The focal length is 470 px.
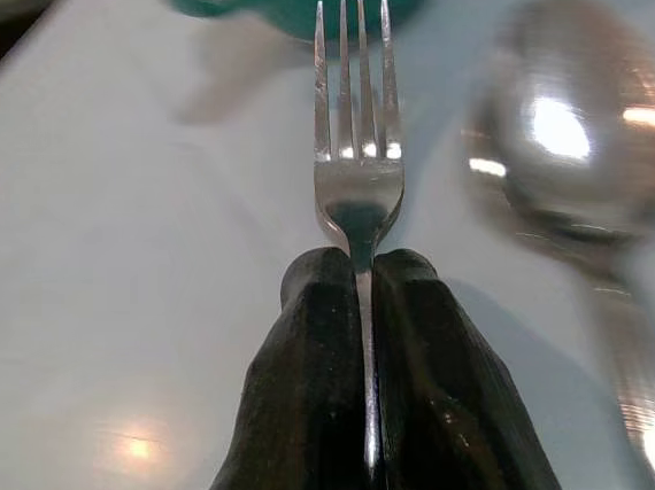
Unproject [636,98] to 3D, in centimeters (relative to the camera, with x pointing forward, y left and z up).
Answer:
(10.3, -6.7, 3.2)

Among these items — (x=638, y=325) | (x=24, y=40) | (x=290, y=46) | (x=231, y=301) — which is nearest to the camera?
(x=638, y=325)

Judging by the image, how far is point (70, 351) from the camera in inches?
4.68

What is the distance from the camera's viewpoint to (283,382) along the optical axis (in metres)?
0.061

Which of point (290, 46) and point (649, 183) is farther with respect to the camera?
point (290, 46)

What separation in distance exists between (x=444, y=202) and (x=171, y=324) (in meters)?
0.072

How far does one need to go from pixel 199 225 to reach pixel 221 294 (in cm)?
2.6

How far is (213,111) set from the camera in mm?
160

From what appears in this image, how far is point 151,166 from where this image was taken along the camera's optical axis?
0.152 meters

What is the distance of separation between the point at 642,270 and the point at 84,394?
0.125 metres

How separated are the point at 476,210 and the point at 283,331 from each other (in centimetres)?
5.9

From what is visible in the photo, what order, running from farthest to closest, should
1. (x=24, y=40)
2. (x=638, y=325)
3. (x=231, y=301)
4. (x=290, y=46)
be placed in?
(x=24, y=40), (x=290, y=46), (x=231, y=301), (x=638, y=325)

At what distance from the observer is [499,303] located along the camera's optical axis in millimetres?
97

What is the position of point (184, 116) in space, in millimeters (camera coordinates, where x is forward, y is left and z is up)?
(164, 51, 46)

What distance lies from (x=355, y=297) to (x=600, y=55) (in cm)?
8.5

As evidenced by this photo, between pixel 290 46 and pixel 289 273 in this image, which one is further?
pixel 290 46

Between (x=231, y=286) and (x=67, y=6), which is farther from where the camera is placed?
(x=67, y=6)

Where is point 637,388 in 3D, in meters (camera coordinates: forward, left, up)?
(0.085, -0.056, -0.026)

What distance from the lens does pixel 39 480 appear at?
0.102m

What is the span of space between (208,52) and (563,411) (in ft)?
0.563

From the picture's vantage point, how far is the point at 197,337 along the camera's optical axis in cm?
10.9

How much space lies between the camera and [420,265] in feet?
0.299

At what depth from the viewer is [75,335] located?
0.122 metres
